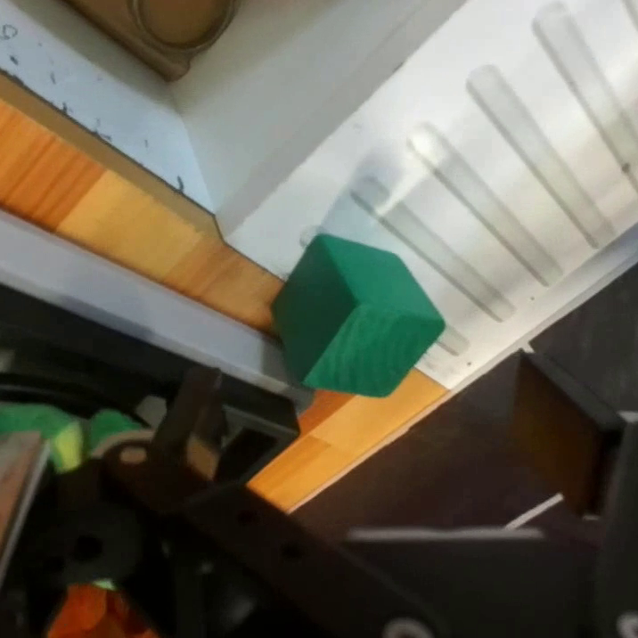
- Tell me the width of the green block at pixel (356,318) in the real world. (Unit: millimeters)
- 39 millimeters
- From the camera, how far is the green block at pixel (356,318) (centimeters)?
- 15.2 centimeters
